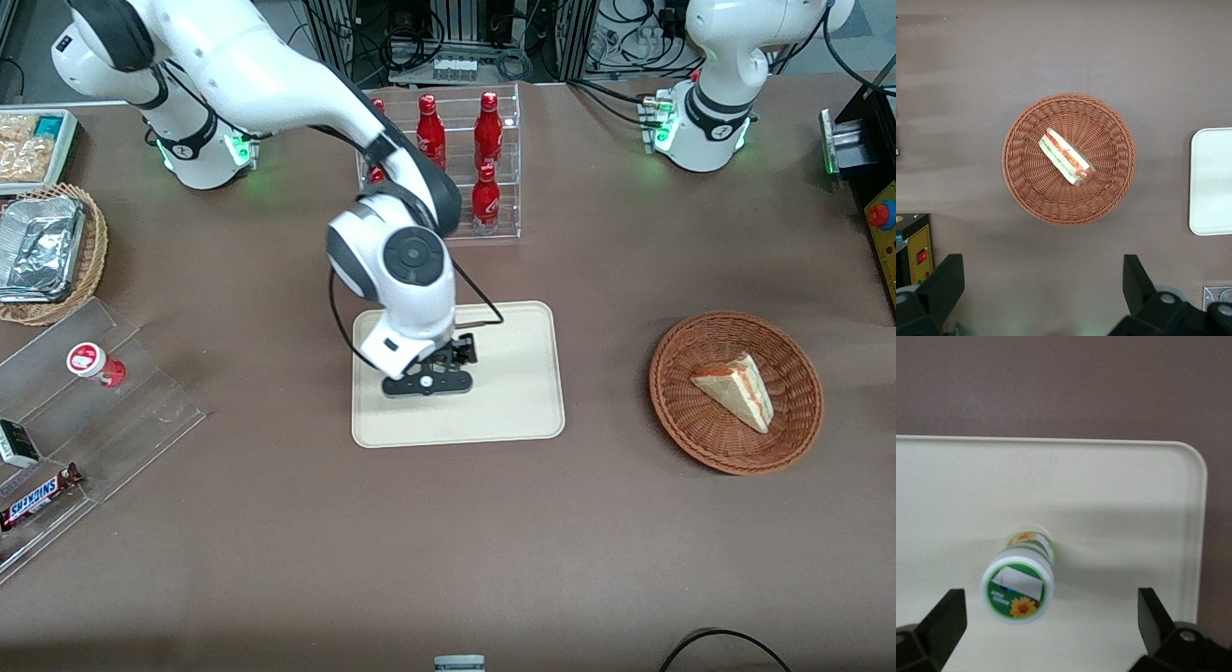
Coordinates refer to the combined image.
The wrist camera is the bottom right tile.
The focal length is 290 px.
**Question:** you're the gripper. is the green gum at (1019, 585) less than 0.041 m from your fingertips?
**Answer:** no

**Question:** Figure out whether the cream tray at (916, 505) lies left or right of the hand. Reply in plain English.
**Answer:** The lateral correction needed for the cream tray at (916, 505) is to the left.

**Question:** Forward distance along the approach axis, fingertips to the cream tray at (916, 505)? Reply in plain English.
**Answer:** In the gripper's forward direction, the gap from the tips to the cream tray at (916, 505) measures 142 mm.

